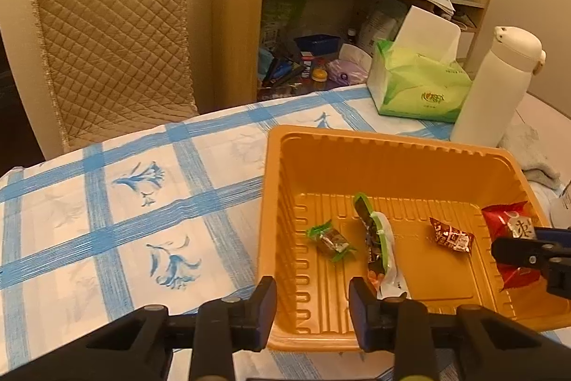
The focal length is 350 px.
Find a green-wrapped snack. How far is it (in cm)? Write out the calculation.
Location: (332, 243)
Edges: (316, 225), (343, 257)
Apparent span = √((343 - 316)² + (257 - 225)²) = 42 px
Physical span ≈ 3.8 cm
Depth = focal length · physical span / apparent span = 350 · 3.8 / 42 = 31.7 cm
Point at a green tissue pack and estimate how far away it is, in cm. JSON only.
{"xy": [408, 84], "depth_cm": 44.7}
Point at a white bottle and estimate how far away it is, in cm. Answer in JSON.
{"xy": [515, 54], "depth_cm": 33.3}
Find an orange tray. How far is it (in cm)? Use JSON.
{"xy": [413, 180], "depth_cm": 36.6}
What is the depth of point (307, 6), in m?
1.176
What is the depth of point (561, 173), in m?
0.477
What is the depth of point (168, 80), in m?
0.924
